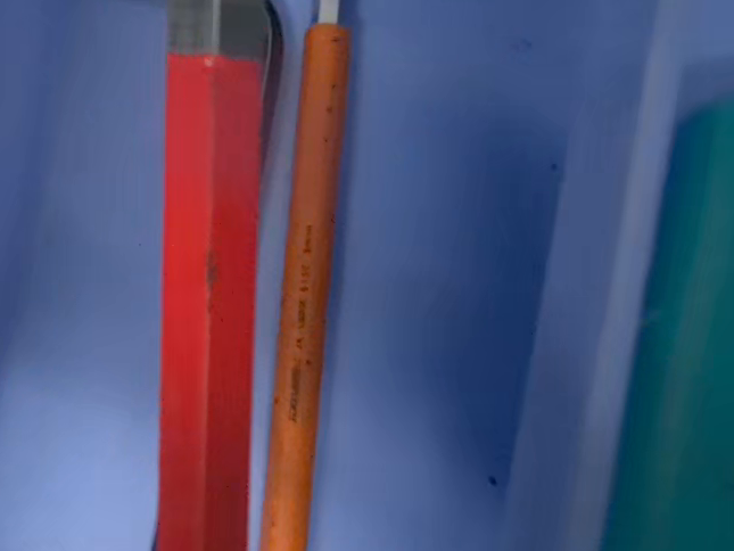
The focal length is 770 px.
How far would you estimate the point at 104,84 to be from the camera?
6.95 inches

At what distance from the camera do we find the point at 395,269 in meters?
0.199

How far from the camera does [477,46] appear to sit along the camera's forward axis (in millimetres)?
205

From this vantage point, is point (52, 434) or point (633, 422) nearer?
point (633, 422)

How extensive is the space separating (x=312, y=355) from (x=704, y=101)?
9.2 centimetres

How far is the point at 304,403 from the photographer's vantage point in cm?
18.0

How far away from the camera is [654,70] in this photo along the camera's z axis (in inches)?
4.19

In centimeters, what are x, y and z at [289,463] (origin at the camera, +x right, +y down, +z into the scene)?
(-2.0, 4.2, 18.0)

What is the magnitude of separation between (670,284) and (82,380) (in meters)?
0.124

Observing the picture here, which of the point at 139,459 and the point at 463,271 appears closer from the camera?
the point at 139,459

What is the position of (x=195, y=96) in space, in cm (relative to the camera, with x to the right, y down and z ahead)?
(-1.8, -1.7, 7.8)

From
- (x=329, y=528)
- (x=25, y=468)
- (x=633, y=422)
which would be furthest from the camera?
(x=329, y=528)

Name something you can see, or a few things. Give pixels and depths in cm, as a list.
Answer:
- teal utility knife (708, 396): 12.3 cm
- tool box (437, 243): 20.2 cm

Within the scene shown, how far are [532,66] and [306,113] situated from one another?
0.201 ft

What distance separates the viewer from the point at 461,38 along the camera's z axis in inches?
8.01

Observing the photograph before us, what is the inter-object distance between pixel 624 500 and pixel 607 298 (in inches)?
1.24

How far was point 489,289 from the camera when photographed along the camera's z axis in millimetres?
206

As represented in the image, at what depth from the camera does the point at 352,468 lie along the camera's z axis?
7.67 inches
